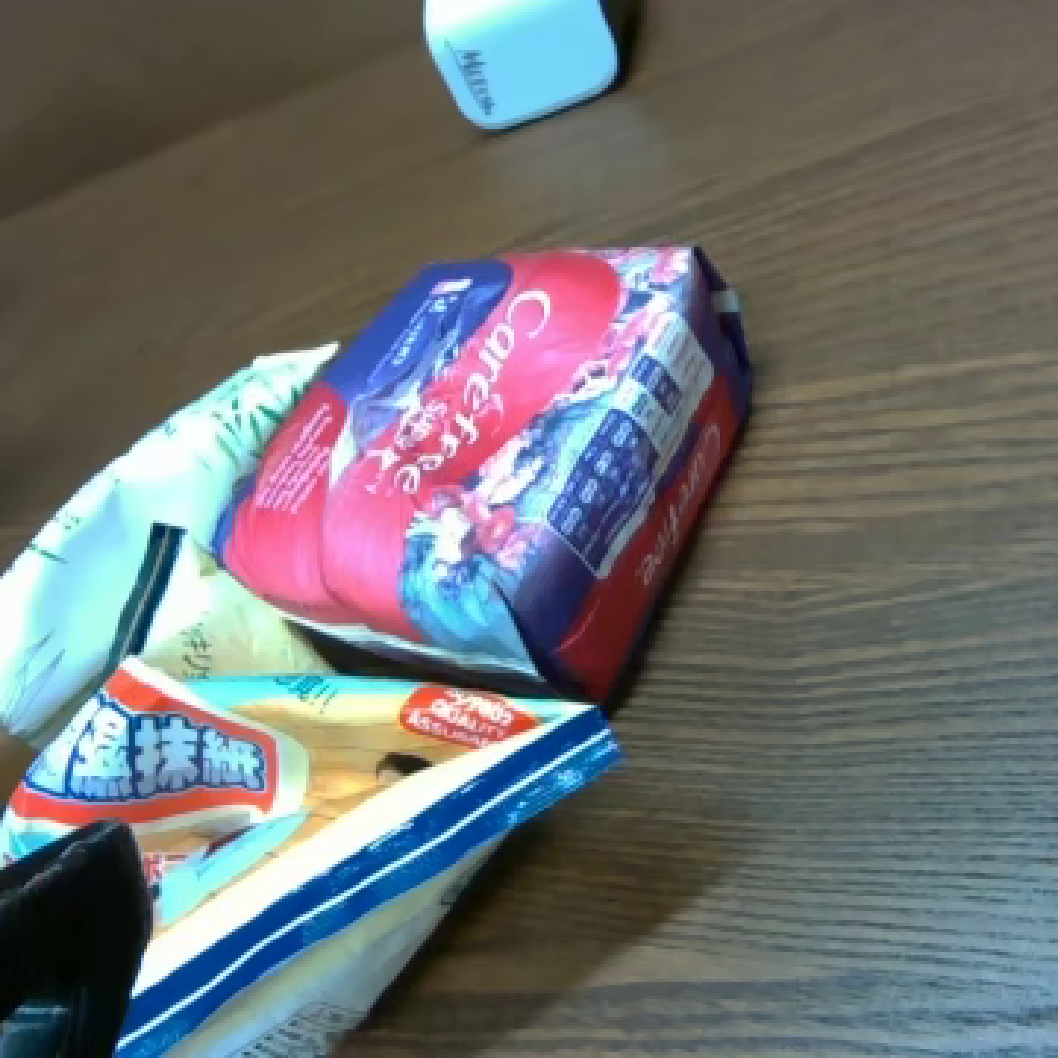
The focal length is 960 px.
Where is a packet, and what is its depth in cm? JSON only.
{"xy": [468, 504], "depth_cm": 23.5}
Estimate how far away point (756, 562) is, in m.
0.260
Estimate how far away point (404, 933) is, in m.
0.201
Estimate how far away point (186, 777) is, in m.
0.220
